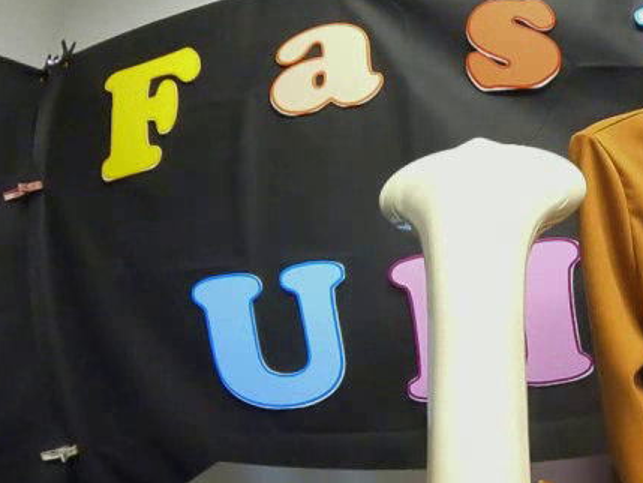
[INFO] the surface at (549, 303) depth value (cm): 80
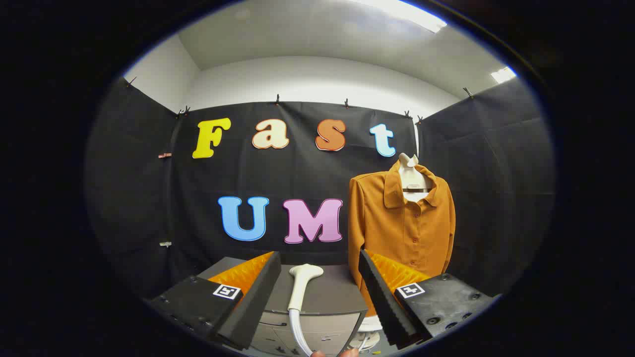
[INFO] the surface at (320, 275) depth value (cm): 49
